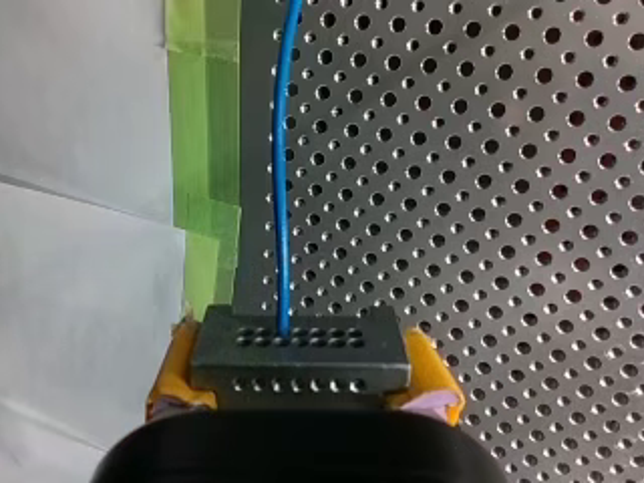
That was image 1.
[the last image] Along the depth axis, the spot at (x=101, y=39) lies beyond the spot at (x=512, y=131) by 6 centimetres.
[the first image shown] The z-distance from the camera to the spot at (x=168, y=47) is 39 centimetres.
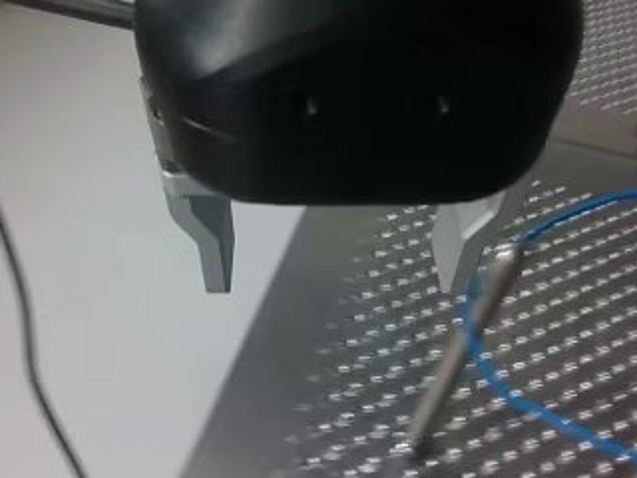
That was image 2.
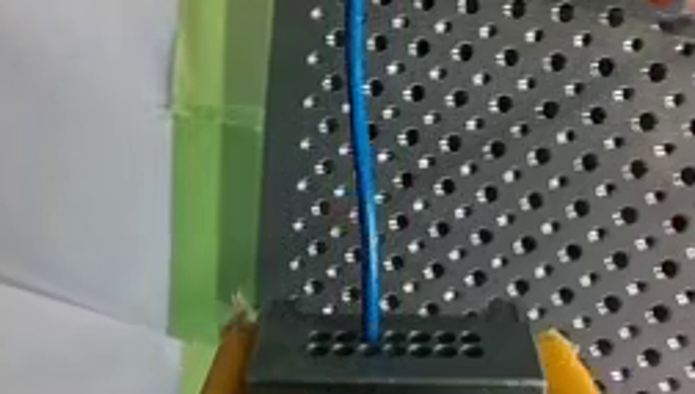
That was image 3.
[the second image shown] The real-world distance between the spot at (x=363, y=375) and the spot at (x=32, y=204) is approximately 27 centimetres.
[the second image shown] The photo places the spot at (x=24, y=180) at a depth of 45 centimetres.
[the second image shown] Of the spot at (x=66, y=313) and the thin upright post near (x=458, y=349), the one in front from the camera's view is the thin upright post near (x=458, y=349).
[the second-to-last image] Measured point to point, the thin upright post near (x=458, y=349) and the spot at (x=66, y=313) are 24 centimetres apart.
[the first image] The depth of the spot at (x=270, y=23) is 36 centimetres.
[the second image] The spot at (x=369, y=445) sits 33 centimetres from the camera.
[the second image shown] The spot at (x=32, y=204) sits 43 centimetres from the camera.
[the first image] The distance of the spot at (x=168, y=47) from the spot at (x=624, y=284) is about 31 centimetres.
